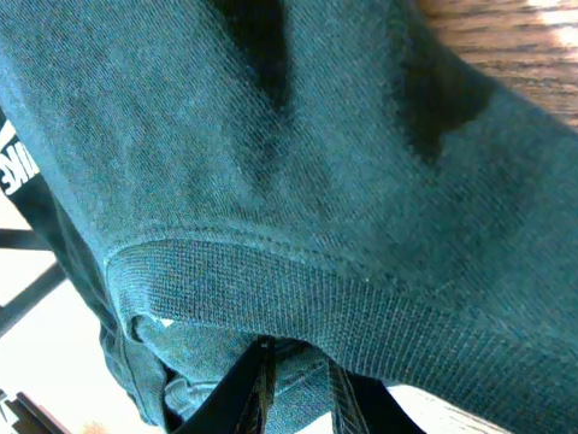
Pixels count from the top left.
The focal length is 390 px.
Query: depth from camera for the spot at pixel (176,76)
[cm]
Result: roughly 7.3 centimetres
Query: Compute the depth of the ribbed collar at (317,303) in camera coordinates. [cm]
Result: roughly 7.0 centimetres
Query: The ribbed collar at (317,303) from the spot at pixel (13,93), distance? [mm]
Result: roughly 88 millimetres
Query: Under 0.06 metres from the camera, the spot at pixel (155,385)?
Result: no
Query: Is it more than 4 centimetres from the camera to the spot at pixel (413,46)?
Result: yes
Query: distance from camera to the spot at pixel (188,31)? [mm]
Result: roughly 69 millimetres
